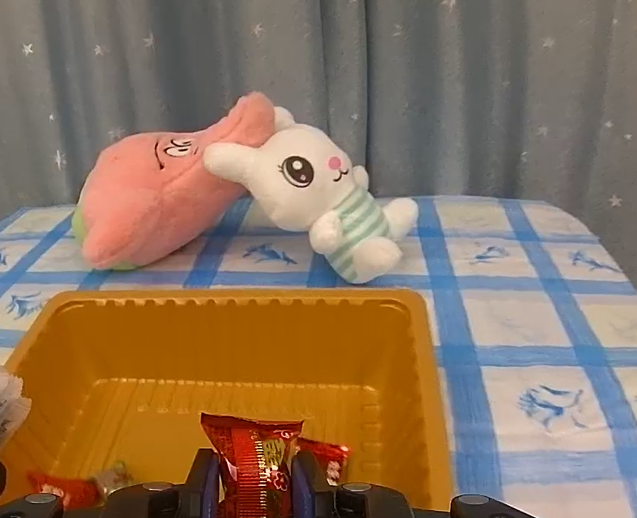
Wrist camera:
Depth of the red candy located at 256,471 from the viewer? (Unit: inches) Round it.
I'd say 5 inches.

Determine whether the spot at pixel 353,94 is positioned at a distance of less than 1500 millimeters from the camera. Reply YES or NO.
YES

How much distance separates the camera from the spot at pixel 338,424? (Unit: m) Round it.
0.33 meters, roughly.

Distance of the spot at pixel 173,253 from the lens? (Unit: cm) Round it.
56 centimeters from the camera.

